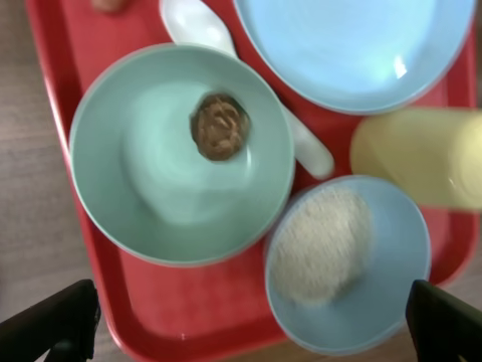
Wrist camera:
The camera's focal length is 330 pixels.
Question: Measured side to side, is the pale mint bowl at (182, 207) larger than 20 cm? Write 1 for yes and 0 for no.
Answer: 0

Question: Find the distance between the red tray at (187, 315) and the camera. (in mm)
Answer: ~238 mm.

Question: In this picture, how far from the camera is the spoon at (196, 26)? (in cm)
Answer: ~20.3 cm.

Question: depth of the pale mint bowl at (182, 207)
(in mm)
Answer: ~224 mm.

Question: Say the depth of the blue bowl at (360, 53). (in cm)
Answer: ~24.0 cm.

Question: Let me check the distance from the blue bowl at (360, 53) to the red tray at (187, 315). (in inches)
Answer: ~9.1 in.

